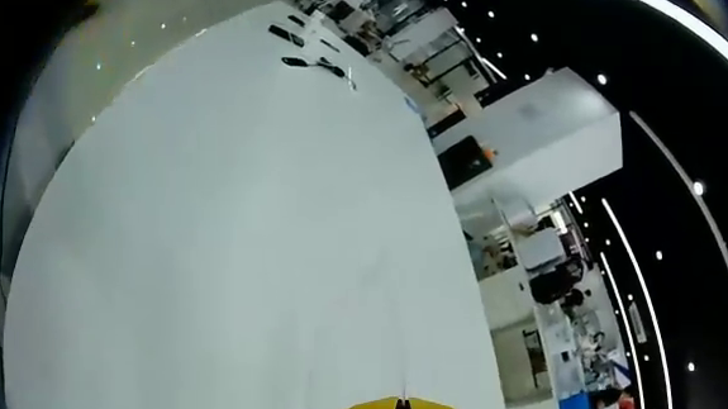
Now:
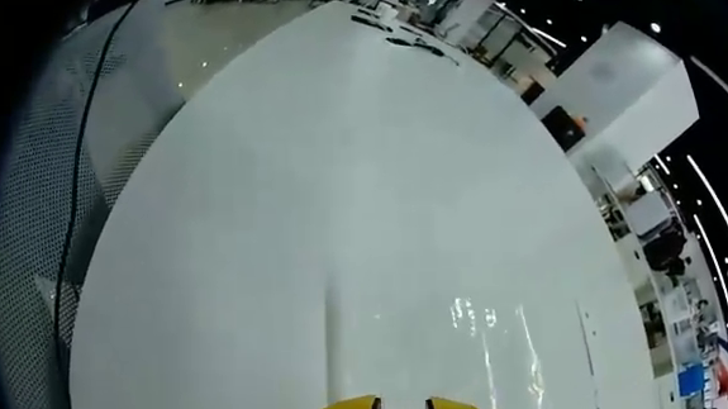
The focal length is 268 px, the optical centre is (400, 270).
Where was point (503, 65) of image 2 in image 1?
[440, 87]
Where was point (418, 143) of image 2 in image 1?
[228, 187]
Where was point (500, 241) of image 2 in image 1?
[274, 283]
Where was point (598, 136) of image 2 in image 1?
[504, 170]
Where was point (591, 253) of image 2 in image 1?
[420, 292]
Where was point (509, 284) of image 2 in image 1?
[268, 322]
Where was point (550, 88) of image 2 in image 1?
[472, 116]
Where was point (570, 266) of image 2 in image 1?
[371, 307]
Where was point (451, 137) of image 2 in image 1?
[272, 176]
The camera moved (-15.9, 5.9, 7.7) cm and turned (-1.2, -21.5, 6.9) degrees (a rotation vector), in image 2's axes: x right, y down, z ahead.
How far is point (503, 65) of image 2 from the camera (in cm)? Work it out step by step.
In image 1: (440, 87)
Lens distortion: too large to triangulate
Estimated depth ≈ 439.1 cm
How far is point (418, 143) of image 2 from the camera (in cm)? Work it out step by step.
In image 1: (228, 187)
Lens distortion: too large to triangulate
Estimated depth ≈ 32.7 cm
